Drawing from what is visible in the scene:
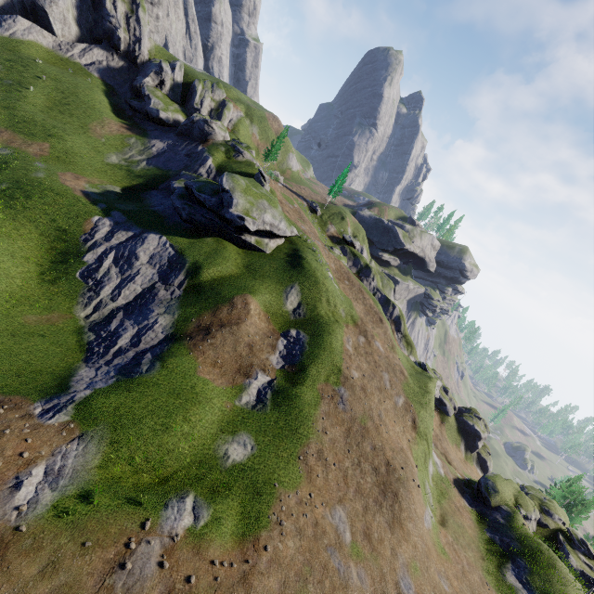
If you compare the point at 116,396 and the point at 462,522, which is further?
the point at 462,522

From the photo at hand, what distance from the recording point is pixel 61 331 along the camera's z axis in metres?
25.1

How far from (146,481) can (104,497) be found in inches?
94.8

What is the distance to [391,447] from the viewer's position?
2530 centimetres

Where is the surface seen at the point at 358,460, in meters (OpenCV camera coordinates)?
(4.79, 12.71, 23.05)

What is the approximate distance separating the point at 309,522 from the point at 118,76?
2968 inches

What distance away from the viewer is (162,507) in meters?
15.0

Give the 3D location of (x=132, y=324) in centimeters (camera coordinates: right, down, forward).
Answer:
(-1505, 250, 2712)

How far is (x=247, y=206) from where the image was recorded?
3544cm

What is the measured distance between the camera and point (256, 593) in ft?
44.3

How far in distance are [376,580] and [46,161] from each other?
173 feet

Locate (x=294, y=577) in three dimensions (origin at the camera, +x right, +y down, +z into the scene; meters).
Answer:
(-0.12, 14.06, 14.88)

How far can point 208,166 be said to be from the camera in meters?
46.9

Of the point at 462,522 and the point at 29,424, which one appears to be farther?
the point at 462,522

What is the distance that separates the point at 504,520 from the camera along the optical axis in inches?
1179

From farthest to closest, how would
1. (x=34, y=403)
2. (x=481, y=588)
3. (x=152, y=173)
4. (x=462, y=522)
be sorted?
(x=152, y=173) → (x=462, y=522) → (x=481, y=588) → (x=34, y=403)

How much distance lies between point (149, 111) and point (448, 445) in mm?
73179

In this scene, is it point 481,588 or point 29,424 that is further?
point 481,588

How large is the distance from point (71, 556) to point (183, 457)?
660 centimetres

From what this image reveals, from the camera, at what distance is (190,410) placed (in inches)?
802

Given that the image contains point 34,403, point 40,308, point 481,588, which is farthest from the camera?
point 40,308

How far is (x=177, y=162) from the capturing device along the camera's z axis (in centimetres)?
4828

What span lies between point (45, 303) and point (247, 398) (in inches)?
807
